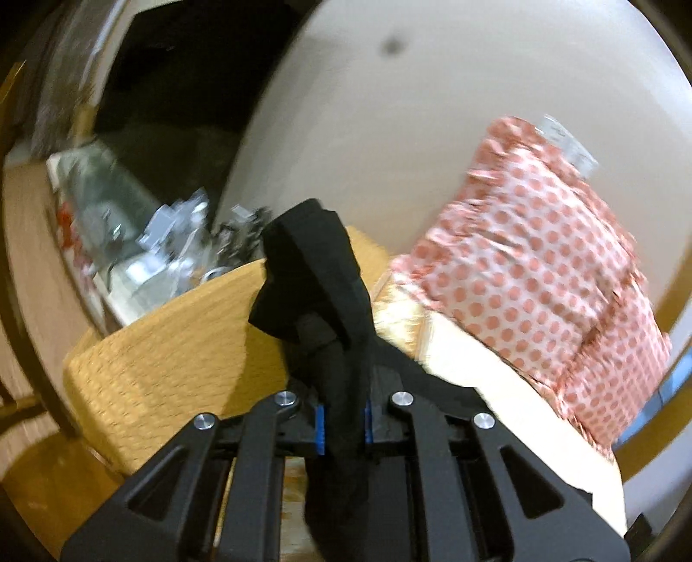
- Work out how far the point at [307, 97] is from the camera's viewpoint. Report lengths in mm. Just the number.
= 559
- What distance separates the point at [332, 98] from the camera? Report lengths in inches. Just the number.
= 21.4
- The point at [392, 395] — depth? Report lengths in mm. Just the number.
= 79
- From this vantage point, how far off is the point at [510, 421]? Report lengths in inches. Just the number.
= 12.4
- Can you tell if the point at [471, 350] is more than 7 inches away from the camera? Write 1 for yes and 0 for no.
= 1
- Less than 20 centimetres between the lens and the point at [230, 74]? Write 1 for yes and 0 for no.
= 0
